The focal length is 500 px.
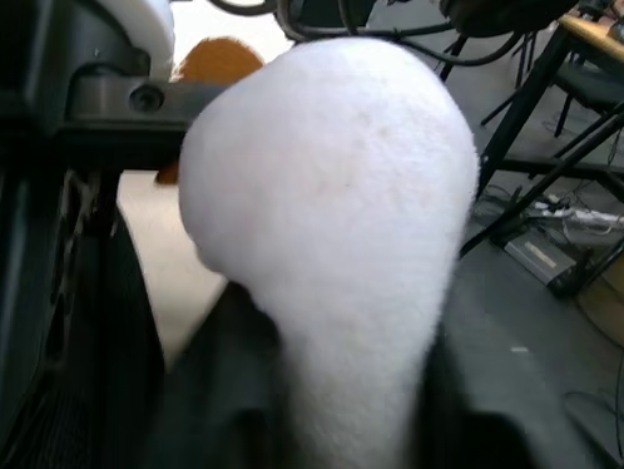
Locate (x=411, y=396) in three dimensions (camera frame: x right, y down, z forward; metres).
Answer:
(0.012, 0.020, 0.061)

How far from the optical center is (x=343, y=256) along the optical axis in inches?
2.33

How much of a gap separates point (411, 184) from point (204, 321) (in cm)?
3.3

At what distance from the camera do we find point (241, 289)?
0.069m

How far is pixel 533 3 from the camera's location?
0.240 meters

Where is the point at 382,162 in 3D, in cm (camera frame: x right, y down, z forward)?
(0.8, -0.9, 6.0)

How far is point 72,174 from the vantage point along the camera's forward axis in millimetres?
86

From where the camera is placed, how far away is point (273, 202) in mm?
64

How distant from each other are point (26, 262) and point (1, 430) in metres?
0.024

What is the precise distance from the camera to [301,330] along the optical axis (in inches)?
2.45

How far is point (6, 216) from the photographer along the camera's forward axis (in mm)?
75

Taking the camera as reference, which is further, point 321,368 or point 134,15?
point 134,15

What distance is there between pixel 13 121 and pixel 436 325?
0.067m

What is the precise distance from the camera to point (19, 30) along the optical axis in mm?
70

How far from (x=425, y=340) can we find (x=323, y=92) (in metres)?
0.033

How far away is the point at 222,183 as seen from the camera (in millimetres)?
71

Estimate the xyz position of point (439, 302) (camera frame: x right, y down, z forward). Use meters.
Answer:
(0.016, 0.008, 0.063)

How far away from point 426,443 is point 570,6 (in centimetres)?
26.1

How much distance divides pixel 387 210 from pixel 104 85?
5.5 centimetres

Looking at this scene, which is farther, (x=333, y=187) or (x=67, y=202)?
(x=67, y=202)
